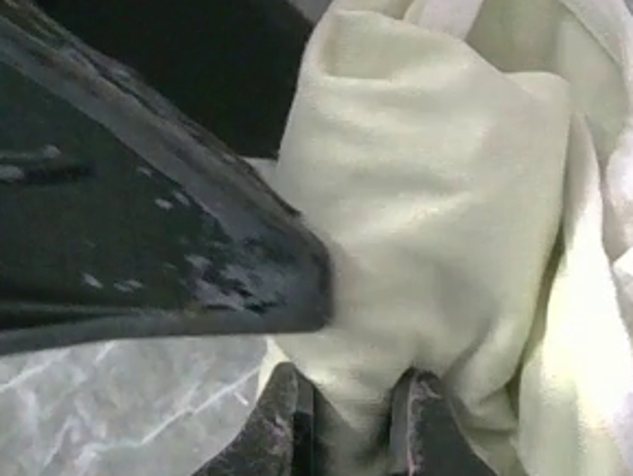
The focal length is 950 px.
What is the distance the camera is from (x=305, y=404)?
12.9 centimetres

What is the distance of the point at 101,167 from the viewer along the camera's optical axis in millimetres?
117

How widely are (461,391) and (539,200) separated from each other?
3.0 centimetres

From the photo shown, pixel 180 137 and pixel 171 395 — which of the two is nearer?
pixel 180 137

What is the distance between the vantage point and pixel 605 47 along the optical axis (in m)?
0.144

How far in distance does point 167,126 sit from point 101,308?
0.028 metres

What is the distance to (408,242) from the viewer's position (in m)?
0.132

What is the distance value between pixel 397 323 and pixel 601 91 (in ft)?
0.160

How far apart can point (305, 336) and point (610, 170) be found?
0.051 meters

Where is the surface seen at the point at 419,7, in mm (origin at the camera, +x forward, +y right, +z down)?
(160, 18, -39)

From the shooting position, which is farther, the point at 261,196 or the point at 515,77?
the point at 515,77

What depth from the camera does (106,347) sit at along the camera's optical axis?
249mm

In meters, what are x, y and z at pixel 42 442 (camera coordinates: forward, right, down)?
(0.268, -0.075, 0.056)

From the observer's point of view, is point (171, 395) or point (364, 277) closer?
point (364, 277)

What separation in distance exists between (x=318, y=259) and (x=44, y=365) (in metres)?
0.169

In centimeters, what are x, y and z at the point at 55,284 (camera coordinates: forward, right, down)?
(12.6, -3.3, 0.6)

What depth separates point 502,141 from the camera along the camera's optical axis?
13.4cm

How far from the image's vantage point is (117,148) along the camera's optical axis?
115mm

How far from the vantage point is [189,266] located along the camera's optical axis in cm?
12.3

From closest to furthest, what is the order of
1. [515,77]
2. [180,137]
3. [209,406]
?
[180,137] < [515,77] < [209,406]

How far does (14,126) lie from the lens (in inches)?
4.56

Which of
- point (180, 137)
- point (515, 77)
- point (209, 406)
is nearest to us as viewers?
point (180, 137)
